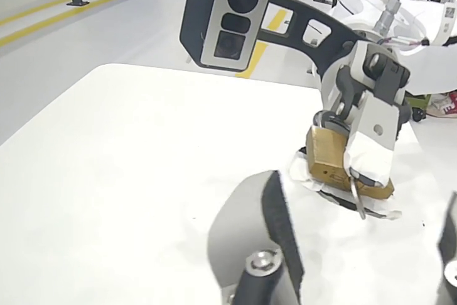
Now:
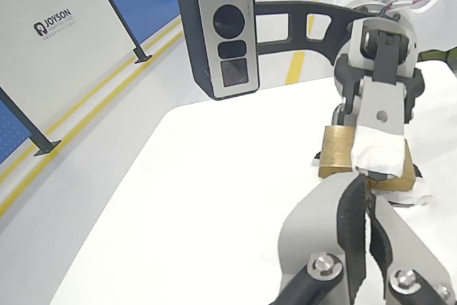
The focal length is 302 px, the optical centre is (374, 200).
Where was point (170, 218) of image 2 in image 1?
[75, 181]
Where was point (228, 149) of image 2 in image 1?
[163, 124]
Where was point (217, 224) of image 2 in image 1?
[133, 200]
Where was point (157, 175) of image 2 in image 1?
[70, 129]
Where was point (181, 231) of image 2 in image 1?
[86, 198]
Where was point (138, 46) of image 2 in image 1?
out of view
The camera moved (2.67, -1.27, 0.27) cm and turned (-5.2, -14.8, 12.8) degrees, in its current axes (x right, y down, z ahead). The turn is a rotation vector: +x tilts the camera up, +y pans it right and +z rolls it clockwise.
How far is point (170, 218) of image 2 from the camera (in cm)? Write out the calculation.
Same point in image 1: (75, 181)
Lens distortion: too large to triangulate
Estimated depth: about 39.5 cm
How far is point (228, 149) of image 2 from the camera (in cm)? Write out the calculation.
Same point in image 1: (163, 124)
Lens distortion: too large to triangulate
Estimated depth: about 48.8 cm
